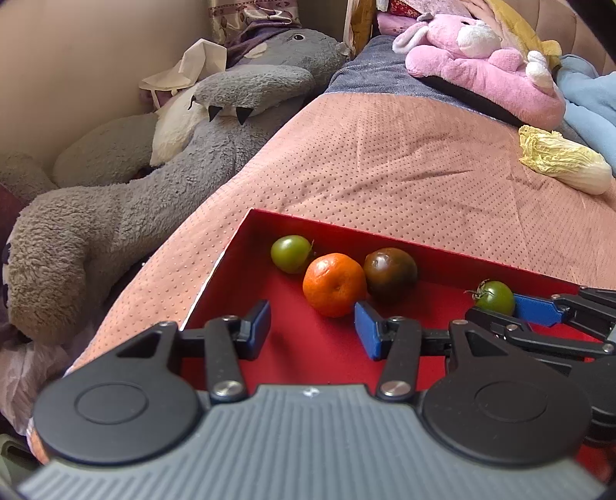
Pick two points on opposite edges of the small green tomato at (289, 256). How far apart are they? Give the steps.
Physical span: about 2.7 cm
Edges: (281, 270), (301, 236)
Span in the image = sqrt((301 - 281)^2 + (270 - 236)^2) = 39 px
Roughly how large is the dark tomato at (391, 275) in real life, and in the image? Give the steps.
Physical span: about 3.4 cm
Edges: (385, 247), (397, 298)
Span in the image = sqrt((397 - 385)^2 + (298 - 247)^2) = 52 px
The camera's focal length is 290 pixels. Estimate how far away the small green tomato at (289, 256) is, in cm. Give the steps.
Distance = focal length * physical span / span in the image = 290 * 2.7 / 39 = 20.1 cm
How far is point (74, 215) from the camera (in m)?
0.42
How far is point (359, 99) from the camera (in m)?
0.42
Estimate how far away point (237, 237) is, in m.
0.18
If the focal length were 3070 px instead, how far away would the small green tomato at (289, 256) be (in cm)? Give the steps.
Distance = focal length * physical span / span in the image = 3070 * 2.7 / 39 = 212.5 cm
